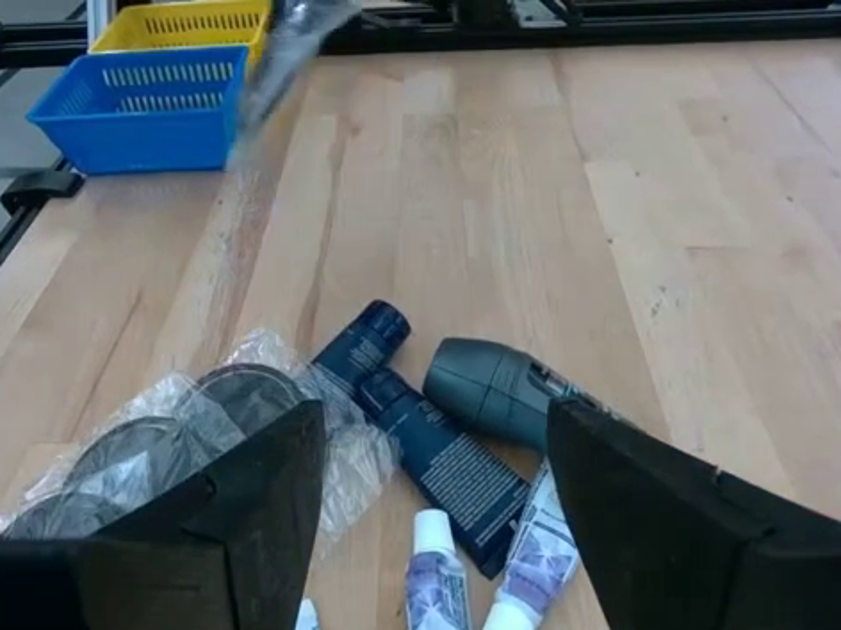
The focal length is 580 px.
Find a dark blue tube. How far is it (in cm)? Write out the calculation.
Position in the image: (469, 483)
Opposite edges: (419, 486), (475, 442)
Size in the image = √((475 − 419)² + (486 − 442)²) = 71 px
True size ≈ 3.3 cm
Distance from the camera = focal length × true size ÷ size in the image = 580 × 3.3 ÷ 71 = 27.0 cm
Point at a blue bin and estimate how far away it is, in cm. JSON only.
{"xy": [136, 114], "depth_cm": 41.9}
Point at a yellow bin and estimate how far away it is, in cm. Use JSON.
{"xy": [136, 27], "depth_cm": 56.4}
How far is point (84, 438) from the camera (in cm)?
30.1
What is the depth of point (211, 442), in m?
0.274
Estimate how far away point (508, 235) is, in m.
0.390
